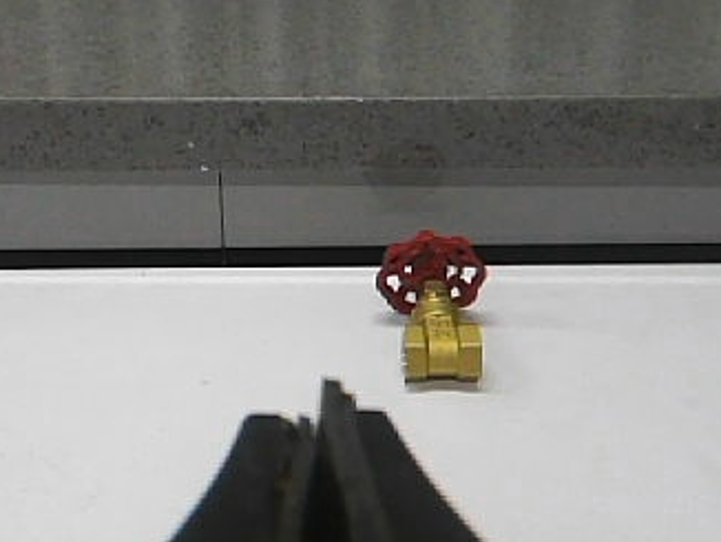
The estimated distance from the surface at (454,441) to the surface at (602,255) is 0.197 m.
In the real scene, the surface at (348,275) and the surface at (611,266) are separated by 0.142 m, point to point.
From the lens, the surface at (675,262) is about 0.602 m away.
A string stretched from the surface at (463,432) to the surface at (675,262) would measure 0.210 m.
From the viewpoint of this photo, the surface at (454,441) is 0.448 m away.
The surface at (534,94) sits 0.553 m from the camera.
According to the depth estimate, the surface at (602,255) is 0.602 m from the camera.
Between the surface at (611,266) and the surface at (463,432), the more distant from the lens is the surface at (611,266).
